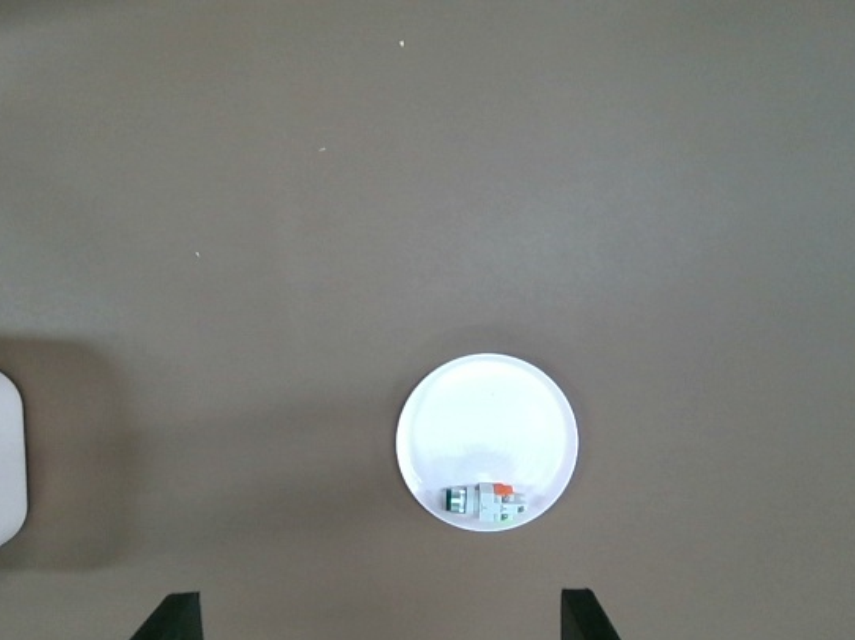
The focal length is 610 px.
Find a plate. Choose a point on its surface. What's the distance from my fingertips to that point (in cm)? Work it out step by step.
Where the fingertips would meet: pixel (381, 602), depth: about 16.4 cm
Plate: pixel (486, 418), depth: about 63.3 cm
Ahead = object depth - fingertip depth = 63.3 - 16.4 = 46.9 cm
Right of the fingertips: about 7.8 cm
Down from the fingertips: about -2.1 cm
Straight-line distance = sqrt(ahead^2 + right^2 + down^2) = sqrt(46.9^2 + 7.8^2 + (-2.1)^2) = 47.6 cm
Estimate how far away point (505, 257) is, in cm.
62.0
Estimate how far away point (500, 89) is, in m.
0.603
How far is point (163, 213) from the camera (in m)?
0.630
